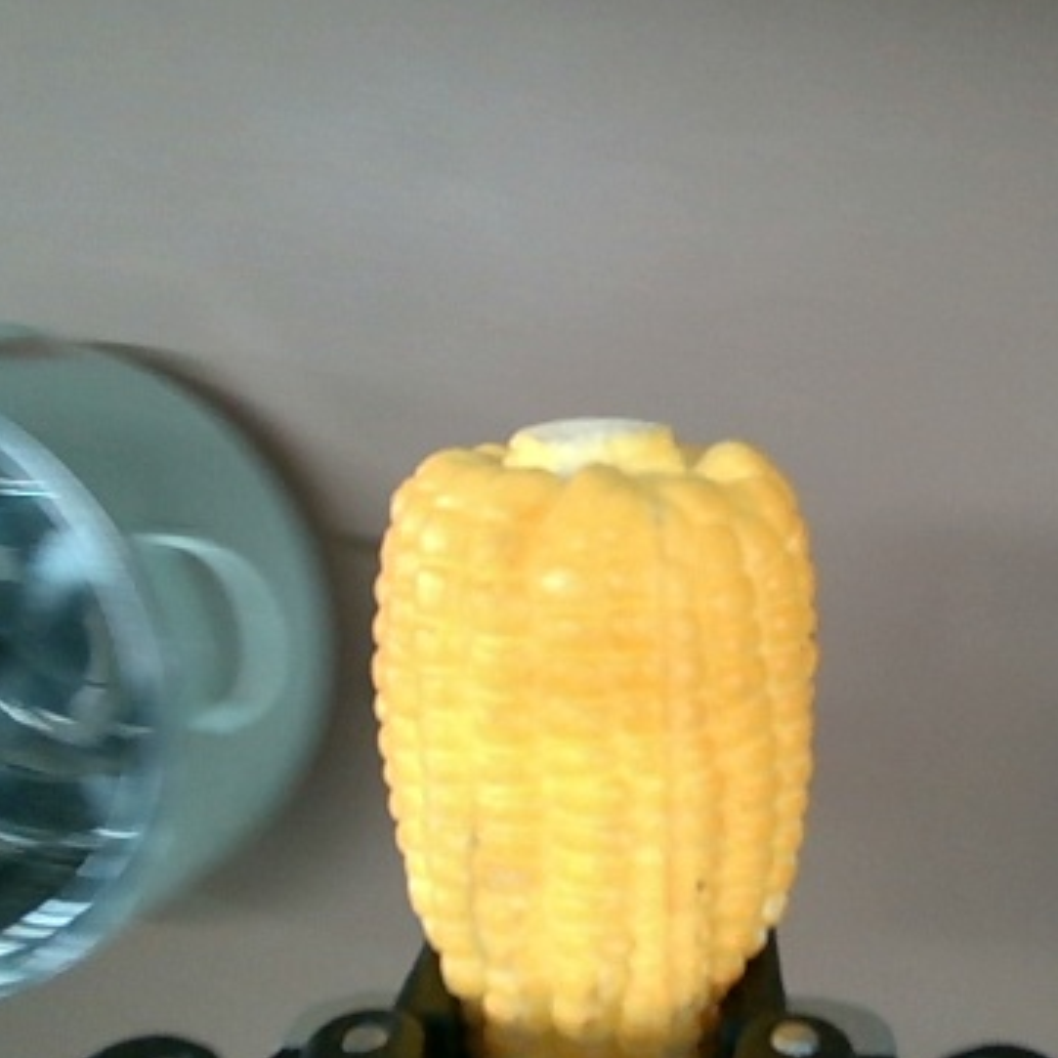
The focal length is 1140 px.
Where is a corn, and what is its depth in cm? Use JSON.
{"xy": [596, 581], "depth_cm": 11.5}
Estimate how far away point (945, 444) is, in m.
0.462
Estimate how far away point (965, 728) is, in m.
0.481
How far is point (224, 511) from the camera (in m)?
0.449
